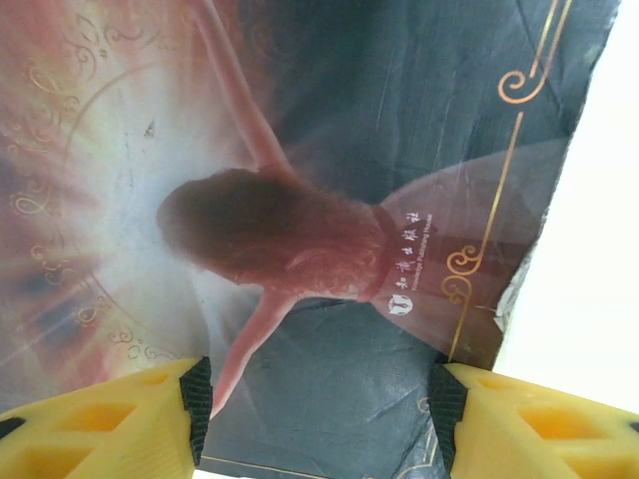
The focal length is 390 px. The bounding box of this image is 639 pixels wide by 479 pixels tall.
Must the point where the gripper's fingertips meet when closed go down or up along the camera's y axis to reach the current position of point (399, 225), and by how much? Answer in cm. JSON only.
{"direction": "up", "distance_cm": 3.7}

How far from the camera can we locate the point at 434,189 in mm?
75

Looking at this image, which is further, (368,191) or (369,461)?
(369,461)

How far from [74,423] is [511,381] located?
8.2 centimetres

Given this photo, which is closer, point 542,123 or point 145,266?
point 542,123

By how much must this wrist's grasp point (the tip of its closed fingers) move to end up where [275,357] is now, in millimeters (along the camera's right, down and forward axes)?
(-12, -5, 1)

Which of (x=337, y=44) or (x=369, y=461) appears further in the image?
(x=369, y=461)

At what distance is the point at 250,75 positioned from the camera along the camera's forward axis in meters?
0.072

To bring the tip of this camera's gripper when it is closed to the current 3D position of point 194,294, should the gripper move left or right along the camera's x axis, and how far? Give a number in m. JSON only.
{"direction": "left", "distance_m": 0.030}

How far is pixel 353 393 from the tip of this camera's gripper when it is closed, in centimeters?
0.9

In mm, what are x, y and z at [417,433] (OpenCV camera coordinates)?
(26, 49, 98)

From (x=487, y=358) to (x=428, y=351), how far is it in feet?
0.043

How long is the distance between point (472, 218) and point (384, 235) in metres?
0.017

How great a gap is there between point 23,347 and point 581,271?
13.7 centimetres

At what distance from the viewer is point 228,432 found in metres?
0.106

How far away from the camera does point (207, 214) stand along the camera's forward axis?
8.3 centimetres

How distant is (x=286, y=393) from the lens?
0.098m

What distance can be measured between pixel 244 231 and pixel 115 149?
0.031m

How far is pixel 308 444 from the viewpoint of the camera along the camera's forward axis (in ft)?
0.340

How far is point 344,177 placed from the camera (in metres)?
0.077

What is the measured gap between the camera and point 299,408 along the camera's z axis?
0.100 m

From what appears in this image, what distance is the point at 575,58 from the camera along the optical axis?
6.5 cm

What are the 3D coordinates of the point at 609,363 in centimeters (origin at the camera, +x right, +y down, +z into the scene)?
(6.7, 2.9, 8.9)

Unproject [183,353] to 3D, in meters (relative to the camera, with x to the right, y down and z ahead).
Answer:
(-0.033, 0.029, 0.098)

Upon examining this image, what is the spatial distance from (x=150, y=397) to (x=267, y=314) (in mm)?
30
